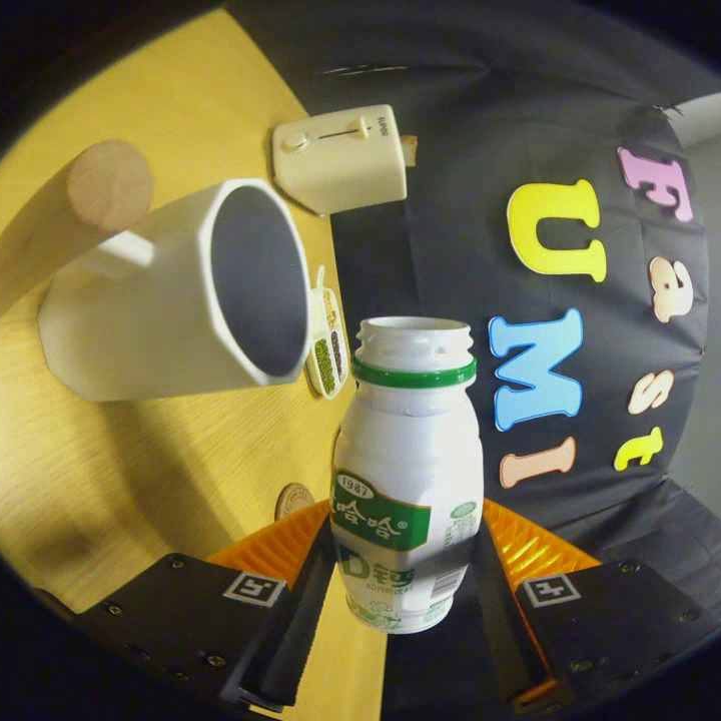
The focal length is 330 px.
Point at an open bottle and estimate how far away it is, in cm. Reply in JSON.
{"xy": [407, 471], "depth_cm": 9.2}
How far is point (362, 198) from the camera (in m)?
0.491
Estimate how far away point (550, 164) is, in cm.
69.8
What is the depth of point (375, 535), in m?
0.096
